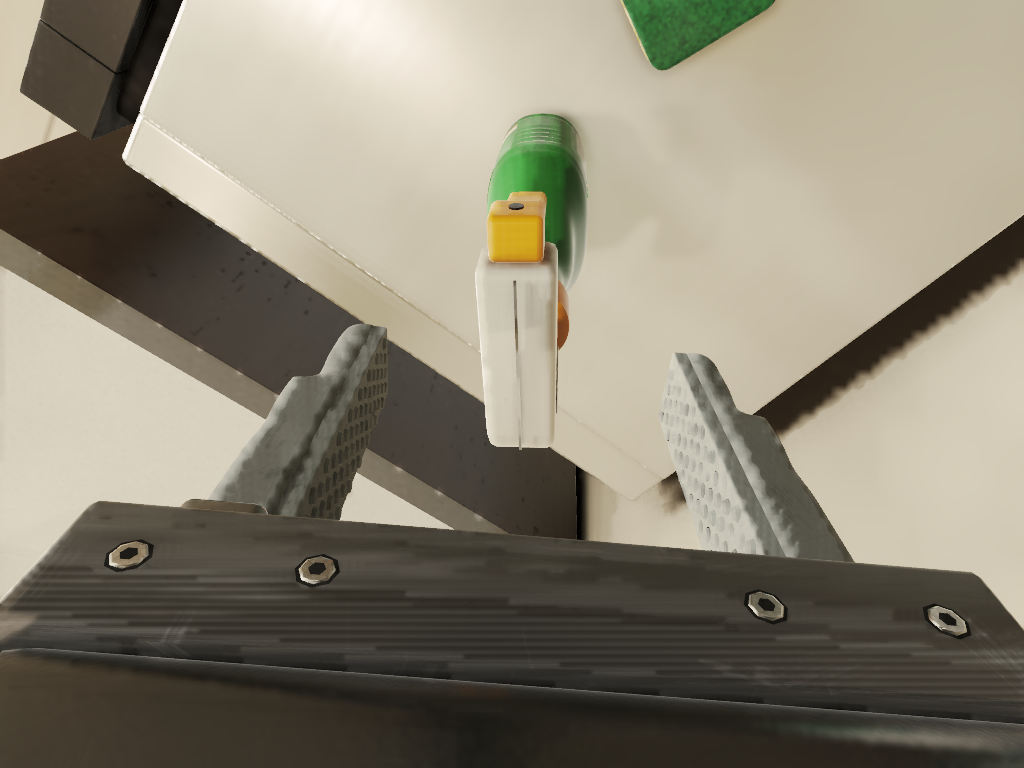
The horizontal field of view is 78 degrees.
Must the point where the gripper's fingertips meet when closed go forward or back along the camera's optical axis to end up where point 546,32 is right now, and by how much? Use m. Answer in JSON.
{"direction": "forward", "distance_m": 0.177}

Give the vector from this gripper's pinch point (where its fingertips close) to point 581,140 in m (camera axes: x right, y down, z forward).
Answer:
(0.037, -0.141, 0.207)

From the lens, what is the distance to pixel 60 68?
14.70 inches

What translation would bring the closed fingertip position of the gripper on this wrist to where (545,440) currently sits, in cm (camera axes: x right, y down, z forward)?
(0.8, 2.3, 5.4)

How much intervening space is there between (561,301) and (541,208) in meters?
0.060

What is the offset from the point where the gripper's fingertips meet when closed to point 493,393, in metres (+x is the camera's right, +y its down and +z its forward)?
(-0.010, 0.006, 0.042)

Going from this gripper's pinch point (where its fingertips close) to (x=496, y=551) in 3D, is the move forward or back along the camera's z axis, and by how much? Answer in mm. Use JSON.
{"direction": "back", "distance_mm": 89}

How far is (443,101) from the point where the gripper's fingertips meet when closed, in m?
0.261

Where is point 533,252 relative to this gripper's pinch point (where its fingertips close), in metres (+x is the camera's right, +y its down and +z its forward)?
(0.002, -0.034, 0.014)

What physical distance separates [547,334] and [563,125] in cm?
19.9

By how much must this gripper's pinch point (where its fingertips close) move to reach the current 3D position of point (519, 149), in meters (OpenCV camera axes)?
(0.000, -0.110, 0.137)

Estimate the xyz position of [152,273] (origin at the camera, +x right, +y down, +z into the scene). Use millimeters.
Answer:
(-285, -88, 496)

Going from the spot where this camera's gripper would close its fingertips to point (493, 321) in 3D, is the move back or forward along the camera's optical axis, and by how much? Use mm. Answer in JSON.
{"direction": "forward", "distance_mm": 25}

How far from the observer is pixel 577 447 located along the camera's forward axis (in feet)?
1.662

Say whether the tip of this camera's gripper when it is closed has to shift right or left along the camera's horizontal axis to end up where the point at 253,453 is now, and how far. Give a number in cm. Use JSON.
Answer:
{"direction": "left", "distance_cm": 4.8}

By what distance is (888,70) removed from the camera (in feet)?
1.111

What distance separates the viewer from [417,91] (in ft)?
1.189

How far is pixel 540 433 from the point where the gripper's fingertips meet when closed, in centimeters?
5.6

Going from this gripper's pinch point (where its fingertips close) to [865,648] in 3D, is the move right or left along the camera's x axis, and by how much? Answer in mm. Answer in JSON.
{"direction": "right", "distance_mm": 34}

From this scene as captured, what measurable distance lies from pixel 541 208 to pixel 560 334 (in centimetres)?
6.8
